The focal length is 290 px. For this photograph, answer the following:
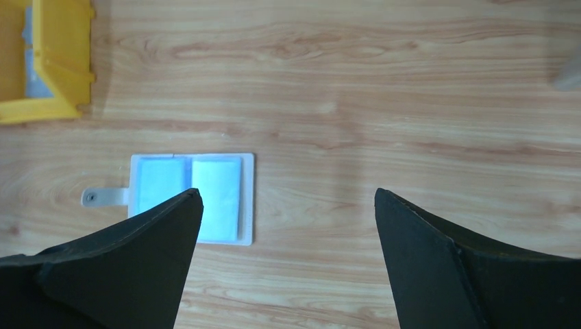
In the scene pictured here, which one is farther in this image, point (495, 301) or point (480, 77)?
point (480, 77)

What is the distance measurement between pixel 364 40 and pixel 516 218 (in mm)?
247

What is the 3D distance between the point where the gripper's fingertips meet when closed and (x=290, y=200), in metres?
0.18

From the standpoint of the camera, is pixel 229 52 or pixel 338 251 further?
pixel 229 52

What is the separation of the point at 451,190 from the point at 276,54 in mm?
246

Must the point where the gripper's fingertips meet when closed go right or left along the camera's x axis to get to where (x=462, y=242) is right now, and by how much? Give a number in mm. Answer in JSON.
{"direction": "right", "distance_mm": 54}

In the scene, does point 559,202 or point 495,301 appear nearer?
point 495,301

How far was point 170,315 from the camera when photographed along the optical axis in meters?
0.11

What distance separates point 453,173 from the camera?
12.05 inches

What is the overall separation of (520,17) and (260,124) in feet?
0.98

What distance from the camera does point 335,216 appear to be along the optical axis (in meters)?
0.32

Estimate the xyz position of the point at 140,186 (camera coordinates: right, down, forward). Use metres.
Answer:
(-0.180, 0.029, 0.358)

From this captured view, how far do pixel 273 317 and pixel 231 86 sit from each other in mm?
270

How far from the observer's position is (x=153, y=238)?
3.73 inches

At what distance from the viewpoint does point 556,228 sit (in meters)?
0.29

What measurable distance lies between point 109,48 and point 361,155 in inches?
13.89

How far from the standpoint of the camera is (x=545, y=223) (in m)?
0.29

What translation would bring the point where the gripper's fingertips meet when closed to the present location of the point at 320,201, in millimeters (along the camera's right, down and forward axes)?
(42, 24, 177)

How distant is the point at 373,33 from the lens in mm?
331

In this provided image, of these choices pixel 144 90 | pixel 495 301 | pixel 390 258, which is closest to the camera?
pixel 495 301

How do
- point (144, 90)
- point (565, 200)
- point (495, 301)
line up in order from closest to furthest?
point (495, 301), point (565, 200), point (144, 90)

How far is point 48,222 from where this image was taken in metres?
0.38

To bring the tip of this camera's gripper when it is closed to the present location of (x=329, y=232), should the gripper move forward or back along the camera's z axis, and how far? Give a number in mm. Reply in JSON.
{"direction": "forward", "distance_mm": 172}

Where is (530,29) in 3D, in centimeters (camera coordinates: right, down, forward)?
(25.5, -14.0, 30.5)

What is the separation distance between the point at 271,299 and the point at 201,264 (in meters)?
0.09

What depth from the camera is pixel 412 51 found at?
323 millimetres

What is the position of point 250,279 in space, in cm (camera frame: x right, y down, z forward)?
(-4.2, 13.2, 33.1)
